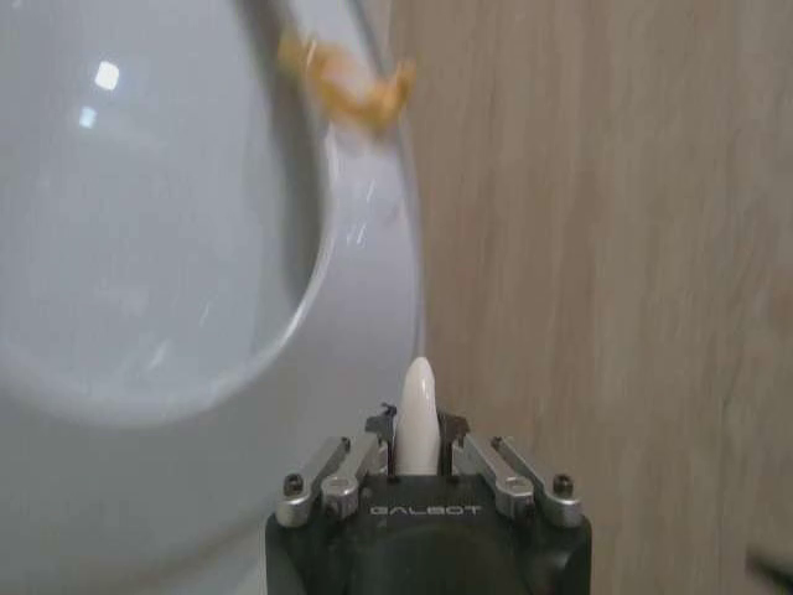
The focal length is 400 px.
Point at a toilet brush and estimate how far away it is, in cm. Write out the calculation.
Location: (418, 414)
Edges: (397, 416), (436, 416)
Size in the image = 436 - 397 = 39 px
Actual size ≈ 1.9 cm
Distance = focal length * actual size / size in the image = 400 * 1.9 / 39 = 19.5 cm
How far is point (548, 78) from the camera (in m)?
0.572
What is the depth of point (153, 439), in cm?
18.4
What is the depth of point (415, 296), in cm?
32.1
